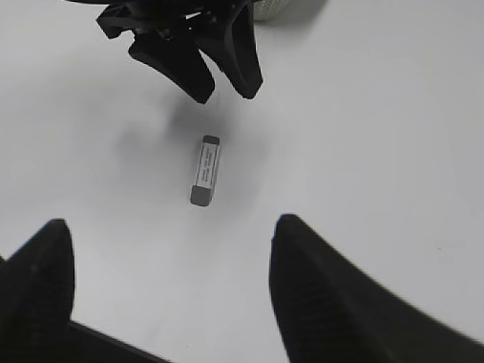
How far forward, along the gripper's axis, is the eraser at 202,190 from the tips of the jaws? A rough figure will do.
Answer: 23 centimetres
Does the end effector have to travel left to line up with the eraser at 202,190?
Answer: no
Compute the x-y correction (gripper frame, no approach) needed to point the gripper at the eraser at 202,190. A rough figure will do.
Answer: right by 3 centimetres; down by 11 centimetres
